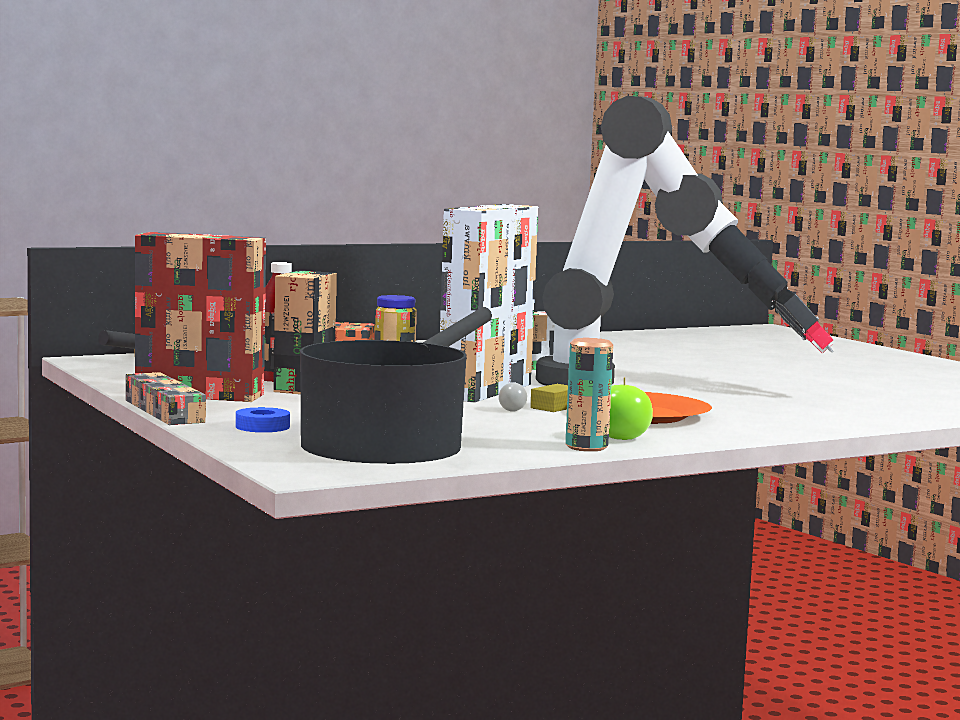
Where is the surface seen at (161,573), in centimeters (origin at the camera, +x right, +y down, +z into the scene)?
(-53.7, 36.0, 262.9)

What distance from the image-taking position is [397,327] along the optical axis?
2495mm

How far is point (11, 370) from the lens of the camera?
468.8cm

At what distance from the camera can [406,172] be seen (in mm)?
5432

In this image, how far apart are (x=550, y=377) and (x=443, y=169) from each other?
3.264 meters

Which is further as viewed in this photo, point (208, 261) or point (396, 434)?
point (208, 261)

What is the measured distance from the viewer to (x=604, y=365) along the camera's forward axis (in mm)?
1888

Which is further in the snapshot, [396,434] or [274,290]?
[274,290]

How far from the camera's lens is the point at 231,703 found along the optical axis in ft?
8.966

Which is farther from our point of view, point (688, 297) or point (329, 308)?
point (688, 297)

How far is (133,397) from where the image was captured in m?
2.086

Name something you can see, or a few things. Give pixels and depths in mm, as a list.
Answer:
- box (549, 398): 2148 mm

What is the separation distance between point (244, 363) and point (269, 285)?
20.4 cm

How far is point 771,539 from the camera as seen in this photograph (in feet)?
16.680

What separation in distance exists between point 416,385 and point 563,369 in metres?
0.575

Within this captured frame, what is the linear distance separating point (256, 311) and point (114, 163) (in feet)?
9.268

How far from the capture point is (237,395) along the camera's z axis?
84.27 inches

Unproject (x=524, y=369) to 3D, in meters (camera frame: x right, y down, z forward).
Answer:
(0.067, 0.014, 2.334)
